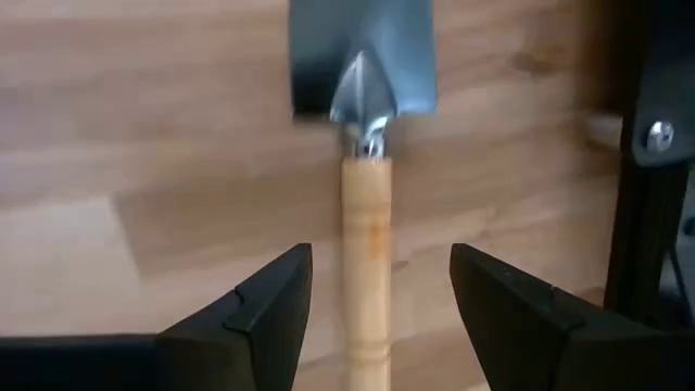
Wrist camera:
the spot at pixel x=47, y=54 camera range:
4.0 in.
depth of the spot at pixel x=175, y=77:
4.3 in.
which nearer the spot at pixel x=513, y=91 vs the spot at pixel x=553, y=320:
The spot at pixel x=553, y=320.
